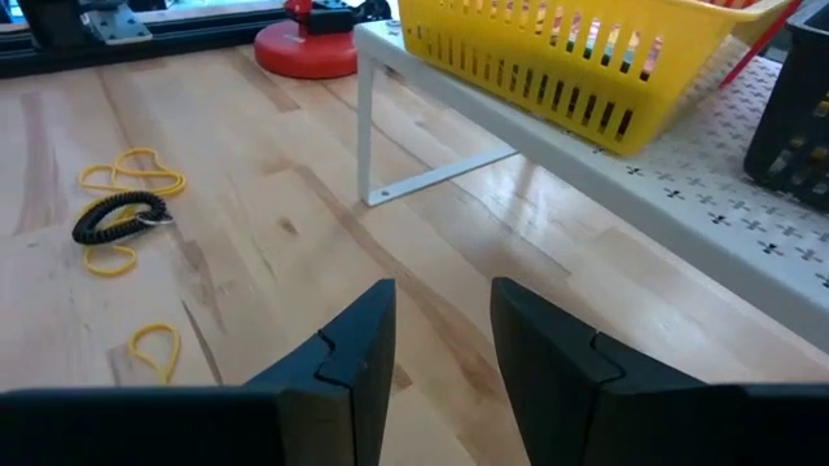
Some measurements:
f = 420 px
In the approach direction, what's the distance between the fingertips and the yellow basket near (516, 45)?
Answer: 0.098 metres
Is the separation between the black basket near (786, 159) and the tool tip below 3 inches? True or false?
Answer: false
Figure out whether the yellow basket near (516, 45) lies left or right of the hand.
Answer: right
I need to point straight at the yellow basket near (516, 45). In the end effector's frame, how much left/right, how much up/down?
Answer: right by 0.033 metres, then up by 0.067 metres
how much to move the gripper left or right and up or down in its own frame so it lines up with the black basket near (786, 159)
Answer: right by 0.126 metres, then up by 0.027 metres
